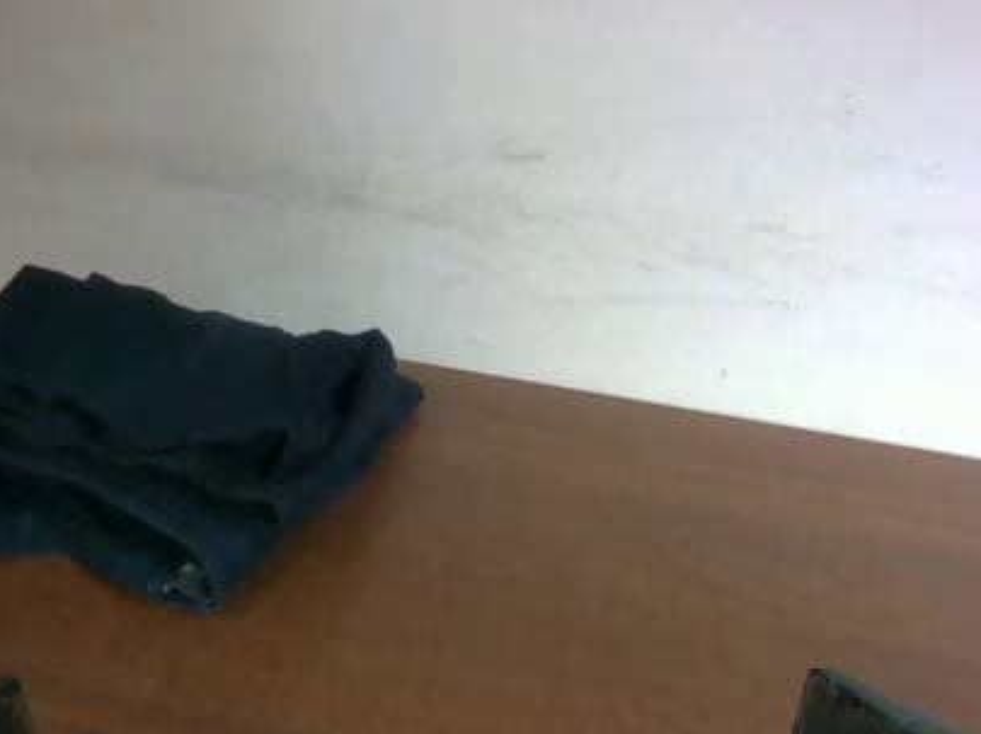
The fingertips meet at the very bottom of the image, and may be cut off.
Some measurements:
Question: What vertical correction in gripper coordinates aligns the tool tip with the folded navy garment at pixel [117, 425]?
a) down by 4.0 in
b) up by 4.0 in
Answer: a)

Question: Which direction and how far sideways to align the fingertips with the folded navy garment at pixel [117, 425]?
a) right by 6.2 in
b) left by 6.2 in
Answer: b)

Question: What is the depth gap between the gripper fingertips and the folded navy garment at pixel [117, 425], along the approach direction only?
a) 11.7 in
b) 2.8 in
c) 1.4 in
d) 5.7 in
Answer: a)

